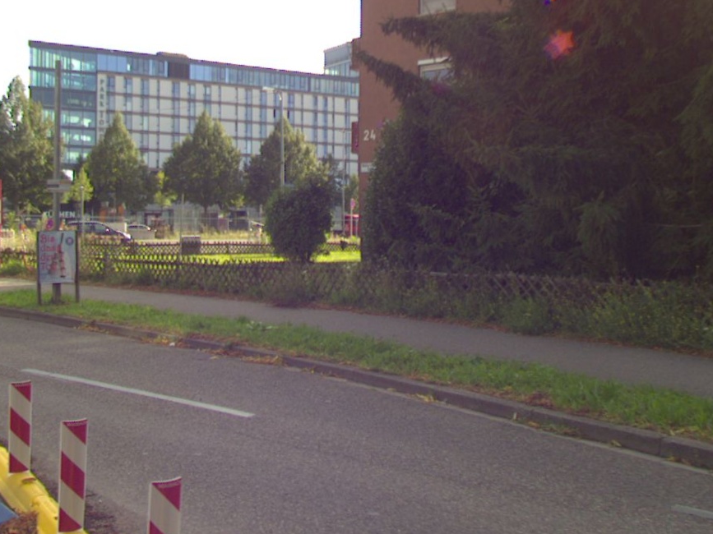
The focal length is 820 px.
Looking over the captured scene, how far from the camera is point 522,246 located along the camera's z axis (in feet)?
45.6

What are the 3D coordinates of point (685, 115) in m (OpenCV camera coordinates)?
(4.60, -2.11, 12.15)

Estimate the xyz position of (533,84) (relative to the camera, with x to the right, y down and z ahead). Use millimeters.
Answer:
(2865, -2939, 13784)

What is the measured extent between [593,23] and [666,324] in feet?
18.3

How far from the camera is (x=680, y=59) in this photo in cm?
1299

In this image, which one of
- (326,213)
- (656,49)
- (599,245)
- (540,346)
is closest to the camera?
(540,346)

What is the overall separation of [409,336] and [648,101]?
5565 millimetres

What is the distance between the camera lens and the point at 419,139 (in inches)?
737

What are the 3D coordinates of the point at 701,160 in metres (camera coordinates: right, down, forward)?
(5.42, -1.67, 13.72)

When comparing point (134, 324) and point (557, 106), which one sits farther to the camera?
point (557, 106)

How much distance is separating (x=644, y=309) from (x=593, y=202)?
4.31 feet

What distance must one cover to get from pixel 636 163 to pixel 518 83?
264cm

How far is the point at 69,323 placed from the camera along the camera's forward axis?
1166 centimetres

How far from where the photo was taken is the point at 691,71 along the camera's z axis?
14283mm

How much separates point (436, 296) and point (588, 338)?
99.7 inches

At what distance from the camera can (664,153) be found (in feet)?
39.7

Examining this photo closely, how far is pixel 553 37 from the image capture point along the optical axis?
531 inches

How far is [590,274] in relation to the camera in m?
12.3

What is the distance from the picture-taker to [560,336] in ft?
33.8

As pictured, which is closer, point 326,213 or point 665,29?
point 665,29

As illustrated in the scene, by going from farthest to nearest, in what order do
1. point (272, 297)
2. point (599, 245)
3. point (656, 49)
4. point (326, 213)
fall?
point (326, 213) > point (272, 297) > point (656, 49) > point (599, 245)

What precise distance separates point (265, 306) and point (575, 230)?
497 cm

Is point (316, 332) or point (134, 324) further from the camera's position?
point (134, 324)
